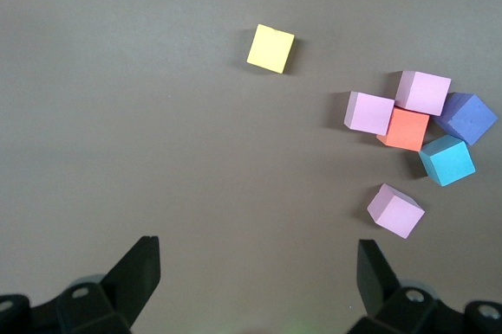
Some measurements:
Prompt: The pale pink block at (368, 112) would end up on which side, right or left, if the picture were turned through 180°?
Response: Left.

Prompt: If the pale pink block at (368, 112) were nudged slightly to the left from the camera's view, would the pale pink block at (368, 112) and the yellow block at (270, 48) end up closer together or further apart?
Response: Closer together.

